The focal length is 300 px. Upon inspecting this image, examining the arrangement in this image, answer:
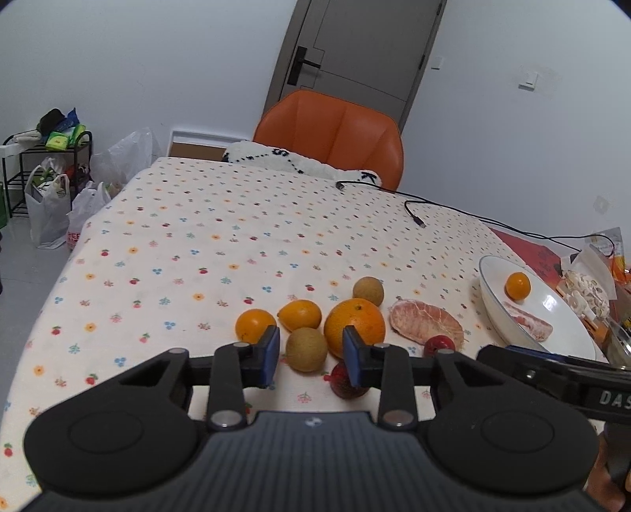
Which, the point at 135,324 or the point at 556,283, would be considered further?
the point at 556,283

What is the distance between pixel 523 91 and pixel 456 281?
1169mm

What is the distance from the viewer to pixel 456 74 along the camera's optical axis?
1219 mm

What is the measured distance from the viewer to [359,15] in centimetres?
119.8

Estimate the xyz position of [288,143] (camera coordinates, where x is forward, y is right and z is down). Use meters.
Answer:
(0.871, -0.080, -0.379)

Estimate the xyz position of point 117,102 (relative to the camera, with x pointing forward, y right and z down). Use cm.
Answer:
(116.4, -107.9, -88.6)

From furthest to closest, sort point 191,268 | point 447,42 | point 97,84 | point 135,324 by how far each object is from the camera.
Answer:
1. point 447,42
2. point 97,84
3. point 191,268
4. point 135,324

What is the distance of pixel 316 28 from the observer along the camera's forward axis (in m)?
1.22

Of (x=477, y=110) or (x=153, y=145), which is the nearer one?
(x=477, y=110)

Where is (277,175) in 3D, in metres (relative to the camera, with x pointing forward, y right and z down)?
(0.464, -0.060, -0.146)

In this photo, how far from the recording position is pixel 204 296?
0.651 feet

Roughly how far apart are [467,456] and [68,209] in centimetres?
162.3

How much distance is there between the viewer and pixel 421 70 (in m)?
1.46

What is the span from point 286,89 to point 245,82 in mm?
229

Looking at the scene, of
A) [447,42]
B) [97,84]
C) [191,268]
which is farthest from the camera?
[447,42]

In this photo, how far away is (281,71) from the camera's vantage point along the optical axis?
133.2cm

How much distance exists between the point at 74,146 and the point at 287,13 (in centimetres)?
131.6

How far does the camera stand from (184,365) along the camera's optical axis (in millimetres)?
86

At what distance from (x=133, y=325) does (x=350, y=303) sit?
0.463 ft

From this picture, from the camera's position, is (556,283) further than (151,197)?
Yes

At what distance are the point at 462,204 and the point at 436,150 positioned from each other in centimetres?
37.5

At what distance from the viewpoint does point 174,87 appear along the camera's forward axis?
1.23m

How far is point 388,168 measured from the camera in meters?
0.84
